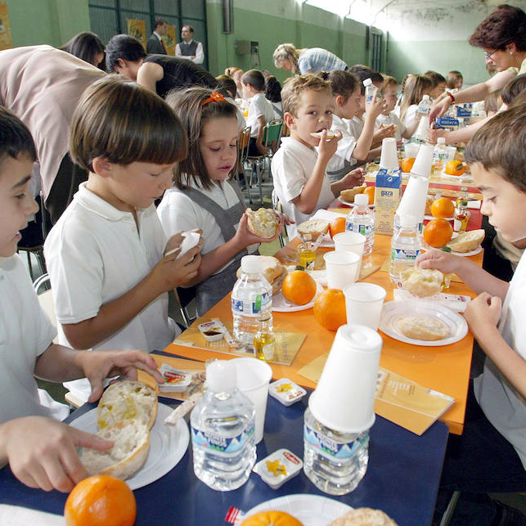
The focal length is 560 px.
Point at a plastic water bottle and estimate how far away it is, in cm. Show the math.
Location: (222, 430)
Edges: (221, 360), (224, 491)
Size in pixels = √((224 - 221)² + (491 - 360)²) = 131 px
Physical size ≈ 15.5 cm
Depth = focal length · physical size / size in pixels = 560 · 15.5 / 131 = 66.3 cm
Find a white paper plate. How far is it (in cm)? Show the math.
Location: (159, 445)
Edges: (71, 423), (183, 454)
Size in pixels = √((183 - 71)² + (454 - 423)²) = 116 px
Physical size ≈ 15.1 cm
Depth = focal length · physical size / size in pixels = 560 · 15.1 / 116 = 72.9 cm
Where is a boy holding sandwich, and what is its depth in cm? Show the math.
Location: (307, 151)
Edges: (294, 236), (308, 74)
Size in pixels = √((308 - 294)² + (236 - 74)²) = 163 px
Physical size ≈ 58.3 cm
Depth = focal length · physical size / size in pixels = 560 · 58.3 / 163 = 200.3 cm
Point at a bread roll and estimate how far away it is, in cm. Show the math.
Location: (120, 451)
Edges: (88, 472), (147, 429)
Size in pixels = √((147 - 88)² + (472 - 429)²) = 73 px
Physical size ≈ 9.0 cm
Depth = focal length · physical size / size in pixels = 560 · 9.0 / 73 = 69.0 cm
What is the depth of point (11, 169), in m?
0.806
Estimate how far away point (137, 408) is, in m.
0.770
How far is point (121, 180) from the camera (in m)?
1.115
